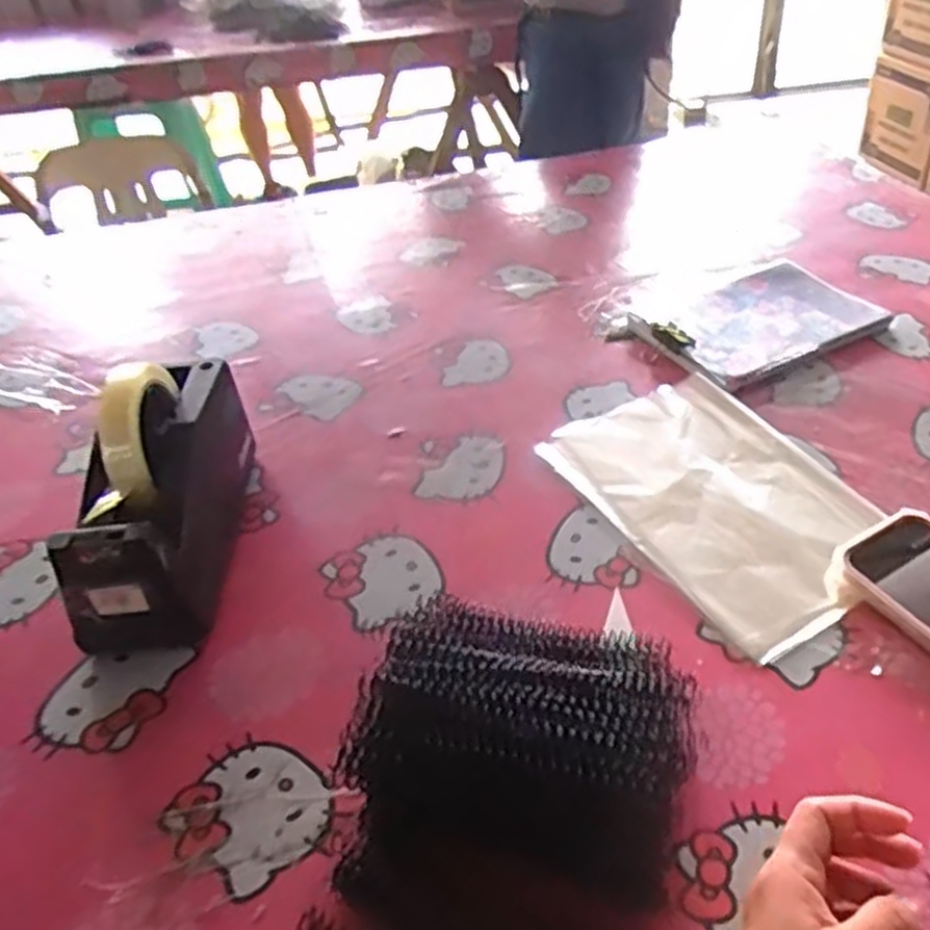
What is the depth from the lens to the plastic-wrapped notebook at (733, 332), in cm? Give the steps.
Edge pixels: (610, 334), (892, 314)
Physical size across the view ≈ 27.8 cm
Size in the image = √((892 − 610)² + (334 − 314)²) = 283 px
Focal length ≈ 810 px
Distance = focal length × physical size / size in the image = 810 × 27.8 / 283 = 79.6 cm
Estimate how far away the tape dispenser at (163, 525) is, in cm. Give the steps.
Edge pixels: (199, 360), (115, 655)
Physical size across the view ≈ 20.8 cm
Size in the image = √((199 − 115)² + (655 − 360)²) = 307 px
Distance = focal length × physical size / size in the image = 810 × 20.8 / 307 = 54.9 cm
